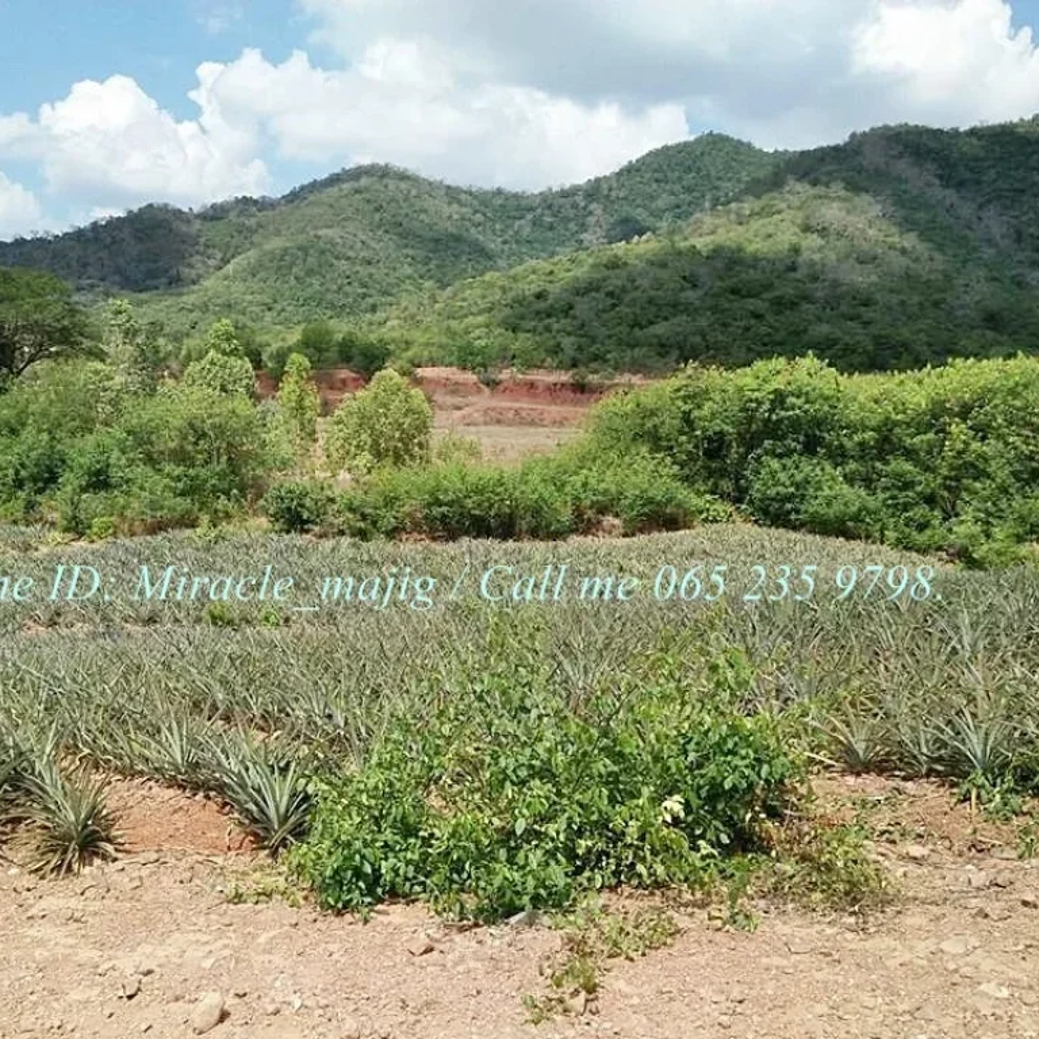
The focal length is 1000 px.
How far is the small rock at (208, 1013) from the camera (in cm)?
310.2
